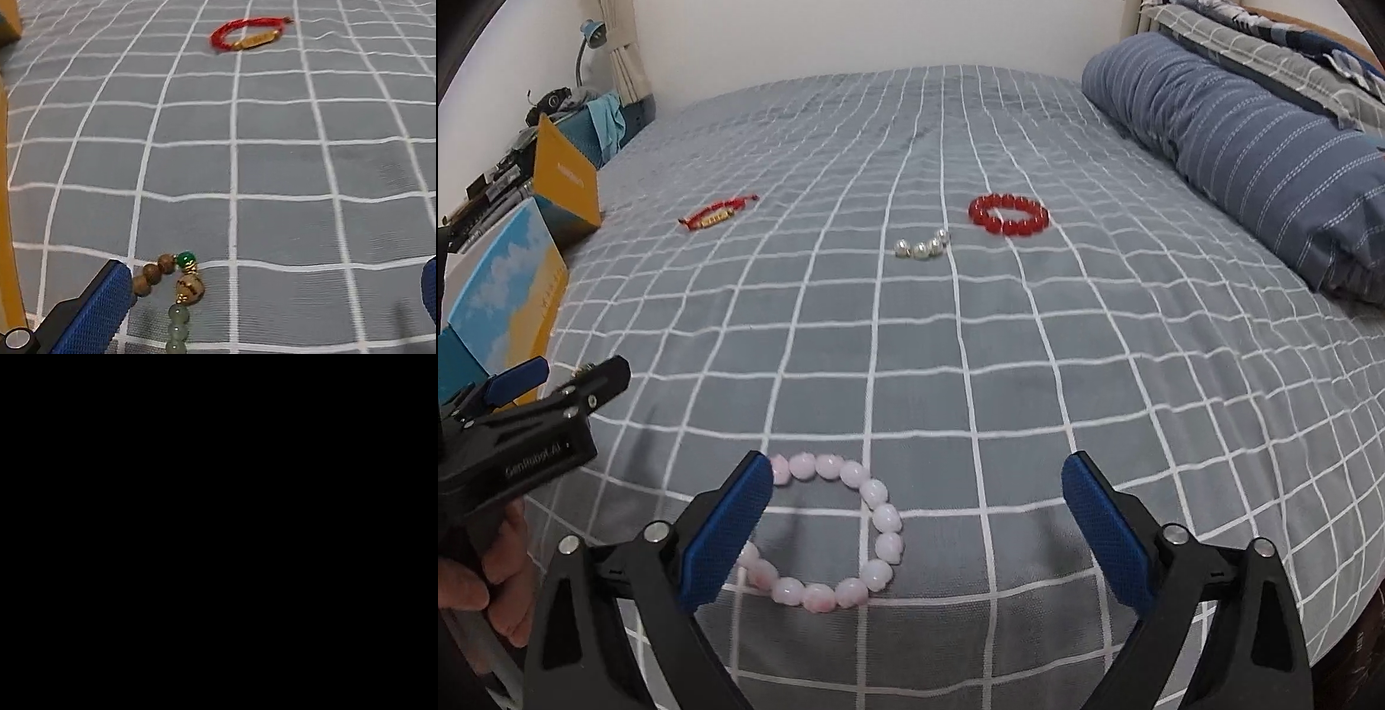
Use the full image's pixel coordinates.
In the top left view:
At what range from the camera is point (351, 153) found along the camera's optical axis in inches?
7.28

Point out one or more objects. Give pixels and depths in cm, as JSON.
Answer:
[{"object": "checked bedspread", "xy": [337, 192], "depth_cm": 17.0}]

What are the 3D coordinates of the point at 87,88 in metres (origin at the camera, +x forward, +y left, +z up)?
(0.257, 0.101, 0.066)

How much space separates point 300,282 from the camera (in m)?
0.143

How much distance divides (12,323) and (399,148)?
0.215 metres

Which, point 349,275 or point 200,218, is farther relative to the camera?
point 200,218

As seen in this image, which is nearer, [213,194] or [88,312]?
[88,312]

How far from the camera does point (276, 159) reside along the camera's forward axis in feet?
0.620

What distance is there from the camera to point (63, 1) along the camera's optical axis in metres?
0.472

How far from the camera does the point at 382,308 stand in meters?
0.129

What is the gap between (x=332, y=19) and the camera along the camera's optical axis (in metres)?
0.317

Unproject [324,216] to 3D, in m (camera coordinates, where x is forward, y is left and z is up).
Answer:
(0.163, -0.049, -0.019)

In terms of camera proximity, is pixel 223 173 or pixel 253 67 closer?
pixel 223 173

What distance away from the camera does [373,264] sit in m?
0.143

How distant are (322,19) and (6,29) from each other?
0.356m

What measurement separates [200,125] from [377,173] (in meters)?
0.106

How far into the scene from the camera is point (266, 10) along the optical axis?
0.345m

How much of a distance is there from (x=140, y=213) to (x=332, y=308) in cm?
10.1
